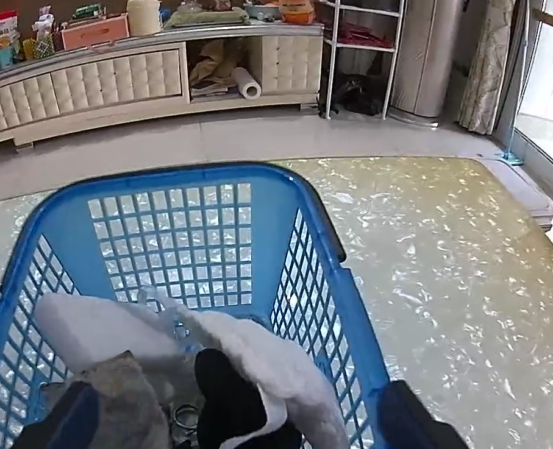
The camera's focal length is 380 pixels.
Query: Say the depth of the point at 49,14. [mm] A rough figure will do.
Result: 1149
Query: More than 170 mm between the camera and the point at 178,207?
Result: Yes.
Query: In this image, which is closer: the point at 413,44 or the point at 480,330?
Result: point at 480,330
